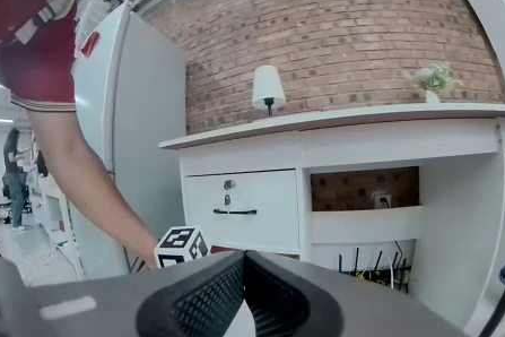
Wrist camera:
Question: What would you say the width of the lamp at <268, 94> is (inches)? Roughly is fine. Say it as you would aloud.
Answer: five inches

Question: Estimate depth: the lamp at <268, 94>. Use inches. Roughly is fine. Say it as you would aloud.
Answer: twenty-eight inches

